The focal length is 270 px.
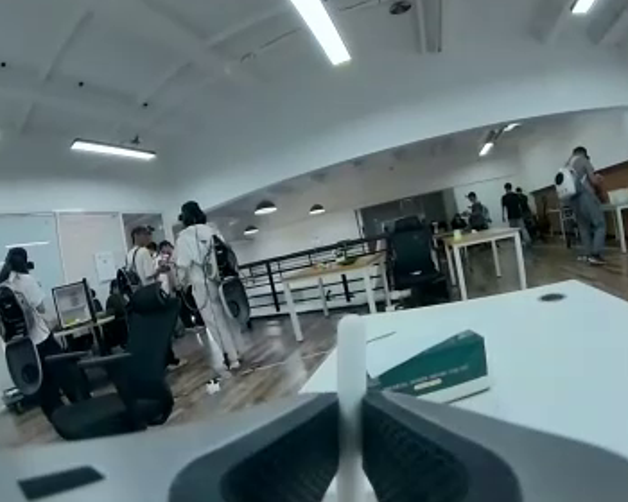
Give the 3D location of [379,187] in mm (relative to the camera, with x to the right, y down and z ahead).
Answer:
(1233, -1224, 4993)

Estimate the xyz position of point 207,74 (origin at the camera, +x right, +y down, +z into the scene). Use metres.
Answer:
(-1.518, -2.431, 3.320)

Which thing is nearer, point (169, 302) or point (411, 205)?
point (169, 302)

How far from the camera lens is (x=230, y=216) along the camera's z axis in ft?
17.376

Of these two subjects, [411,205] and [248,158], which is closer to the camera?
[248,158]

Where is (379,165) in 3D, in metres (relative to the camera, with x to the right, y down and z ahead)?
(1.222, -1.632, 4.930)

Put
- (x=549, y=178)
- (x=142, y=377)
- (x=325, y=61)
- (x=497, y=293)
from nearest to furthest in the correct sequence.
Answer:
(x=142, y=377) < (x=497, y=293) < (x=325, y=61) < (x=549, y=178)

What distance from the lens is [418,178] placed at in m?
4.986

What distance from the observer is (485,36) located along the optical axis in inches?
107.22

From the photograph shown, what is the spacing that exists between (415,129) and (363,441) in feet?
12.982

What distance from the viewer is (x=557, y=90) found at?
252.8 centimetres

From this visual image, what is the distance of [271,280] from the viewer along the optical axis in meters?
4.600

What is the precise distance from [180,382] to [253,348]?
934mm

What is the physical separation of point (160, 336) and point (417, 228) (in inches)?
110.91

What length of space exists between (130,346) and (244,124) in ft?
12.703

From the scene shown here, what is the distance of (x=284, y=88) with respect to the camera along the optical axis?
12.883 ft

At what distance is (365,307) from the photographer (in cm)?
383.6

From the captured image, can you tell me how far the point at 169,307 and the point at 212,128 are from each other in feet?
13.239

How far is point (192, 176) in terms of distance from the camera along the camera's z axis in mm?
4765

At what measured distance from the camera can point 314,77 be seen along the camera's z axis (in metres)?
3.750

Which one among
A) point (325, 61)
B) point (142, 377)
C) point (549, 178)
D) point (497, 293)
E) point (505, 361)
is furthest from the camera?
point (549, 178)

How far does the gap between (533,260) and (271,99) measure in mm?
5151
